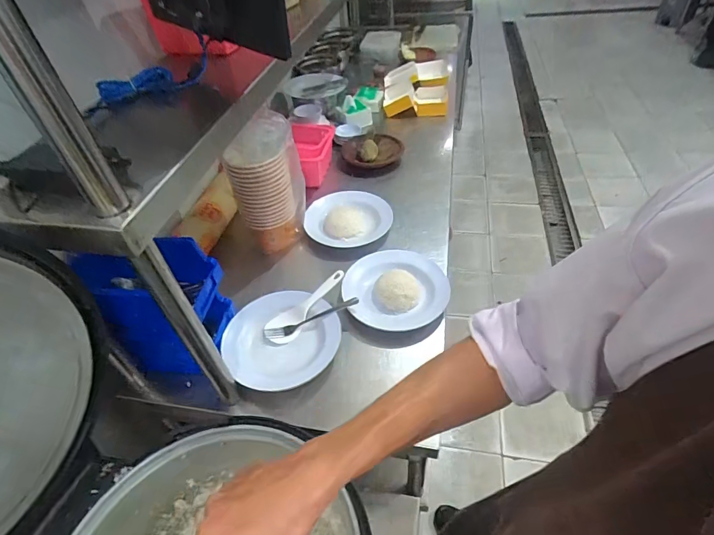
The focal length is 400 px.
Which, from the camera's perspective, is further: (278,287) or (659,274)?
(278,287)

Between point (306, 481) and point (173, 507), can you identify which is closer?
point (306, 481)

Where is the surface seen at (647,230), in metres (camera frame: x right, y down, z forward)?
(0.158, -0.020, 0.218)

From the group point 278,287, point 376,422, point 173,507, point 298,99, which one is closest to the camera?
point 376,422

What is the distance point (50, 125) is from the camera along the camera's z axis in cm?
36.0

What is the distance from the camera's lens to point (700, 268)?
0.20 metres

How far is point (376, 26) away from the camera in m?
2.02

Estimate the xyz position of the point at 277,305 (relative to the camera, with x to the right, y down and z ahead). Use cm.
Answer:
(-16.5, 8.0, 83.3)

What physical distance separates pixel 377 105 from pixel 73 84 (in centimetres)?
103.4

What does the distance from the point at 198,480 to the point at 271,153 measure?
58.8 cm

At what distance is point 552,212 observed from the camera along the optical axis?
2387 millimetres

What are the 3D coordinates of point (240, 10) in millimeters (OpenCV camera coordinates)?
(-172, -382, 596)

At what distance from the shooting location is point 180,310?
0.56 meters

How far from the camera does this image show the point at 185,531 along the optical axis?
0.65 meters

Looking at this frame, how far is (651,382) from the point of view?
0.24 m

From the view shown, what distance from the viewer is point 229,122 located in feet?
2.33

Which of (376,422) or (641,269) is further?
(376,422)

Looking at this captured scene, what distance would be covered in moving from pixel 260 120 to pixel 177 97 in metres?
0.15

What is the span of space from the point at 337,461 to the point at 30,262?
36.7 centimetres

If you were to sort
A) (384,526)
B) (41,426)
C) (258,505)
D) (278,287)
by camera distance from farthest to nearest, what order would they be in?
(384,526)
(278,287)
(41,426)
(258,505)

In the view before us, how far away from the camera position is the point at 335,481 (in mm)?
334

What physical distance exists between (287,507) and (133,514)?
34.8 cm

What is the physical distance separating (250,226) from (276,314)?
243 mm
